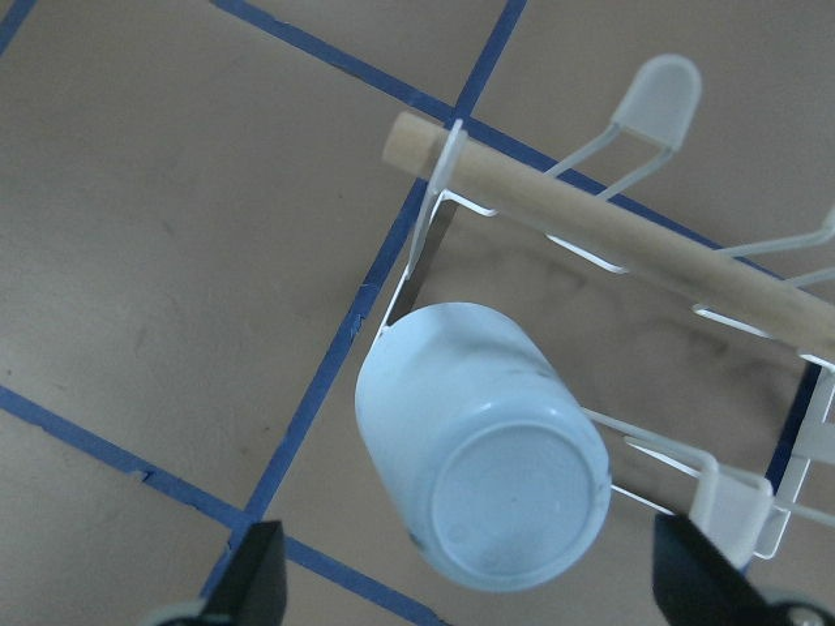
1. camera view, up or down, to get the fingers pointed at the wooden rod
Up.
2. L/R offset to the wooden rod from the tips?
0.060m right.
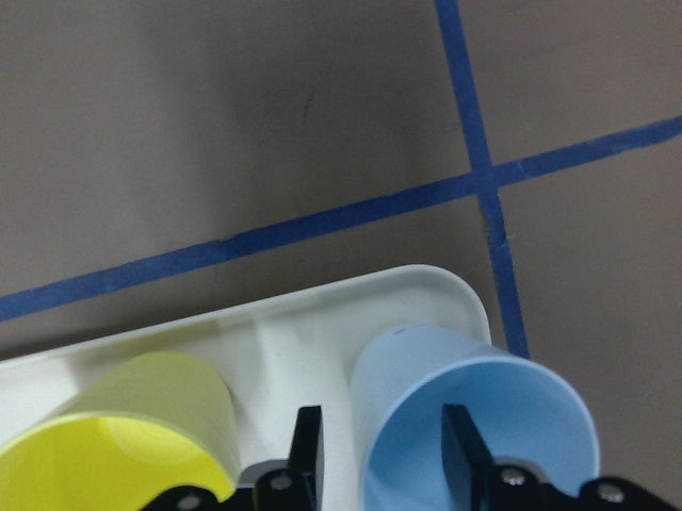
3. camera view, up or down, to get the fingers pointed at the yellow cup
Down.
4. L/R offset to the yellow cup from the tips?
0.100m left.
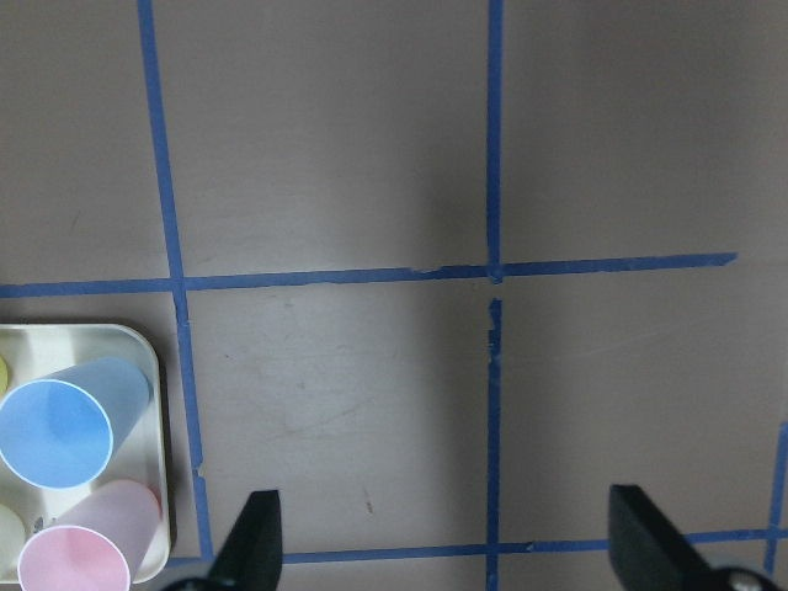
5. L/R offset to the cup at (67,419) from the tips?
0.262m left.
